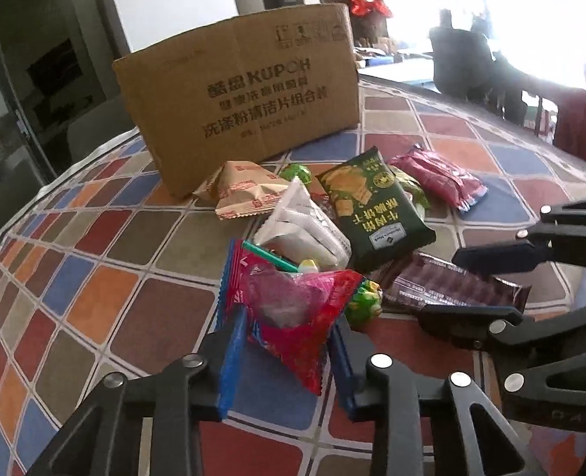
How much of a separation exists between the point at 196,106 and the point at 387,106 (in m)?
0.28

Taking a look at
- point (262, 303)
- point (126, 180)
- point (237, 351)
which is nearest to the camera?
point (237, 351)

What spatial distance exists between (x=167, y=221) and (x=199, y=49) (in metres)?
0.16

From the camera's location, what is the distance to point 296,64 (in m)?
0.21

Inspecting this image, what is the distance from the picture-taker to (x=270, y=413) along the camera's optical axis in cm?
10.9

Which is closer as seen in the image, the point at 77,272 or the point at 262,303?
the point at 262,303

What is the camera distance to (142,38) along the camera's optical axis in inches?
35.69

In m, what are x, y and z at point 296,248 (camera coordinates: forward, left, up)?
(0.134, -0.002, -0.005)

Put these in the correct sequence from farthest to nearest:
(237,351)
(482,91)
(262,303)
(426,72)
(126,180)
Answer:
(426,72), (482,91), (126,180), (262,303), (237,351)

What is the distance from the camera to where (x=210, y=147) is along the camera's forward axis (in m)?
0.23

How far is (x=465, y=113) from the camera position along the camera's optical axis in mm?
308

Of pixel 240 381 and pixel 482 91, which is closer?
pixel 240 381

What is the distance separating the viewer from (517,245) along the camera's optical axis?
0.10m

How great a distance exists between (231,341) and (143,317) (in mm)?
113

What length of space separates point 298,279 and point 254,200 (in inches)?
3.45

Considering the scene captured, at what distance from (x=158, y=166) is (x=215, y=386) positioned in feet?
0.69

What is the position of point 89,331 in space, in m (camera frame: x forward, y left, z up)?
(0.158, 0.159, -0.072)

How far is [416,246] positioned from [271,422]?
0.405 feet

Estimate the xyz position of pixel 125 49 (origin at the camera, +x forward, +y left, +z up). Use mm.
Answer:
(891, 814, 933)

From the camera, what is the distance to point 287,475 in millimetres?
85

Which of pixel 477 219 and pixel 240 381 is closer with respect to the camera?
pixel 240 381

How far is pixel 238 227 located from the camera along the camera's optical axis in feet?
0.68

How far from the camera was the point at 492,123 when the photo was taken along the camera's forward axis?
0.28 metres
